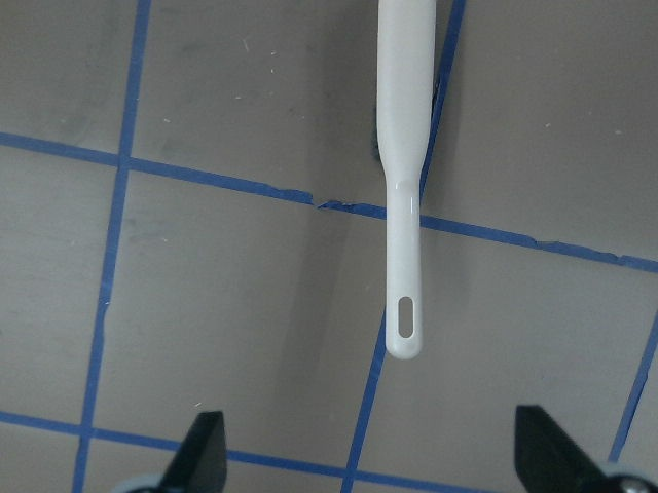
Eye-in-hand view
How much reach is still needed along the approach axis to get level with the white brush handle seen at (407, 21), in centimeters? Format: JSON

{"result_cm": 18}

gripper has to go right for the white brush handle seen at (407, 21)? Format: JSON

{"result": true}

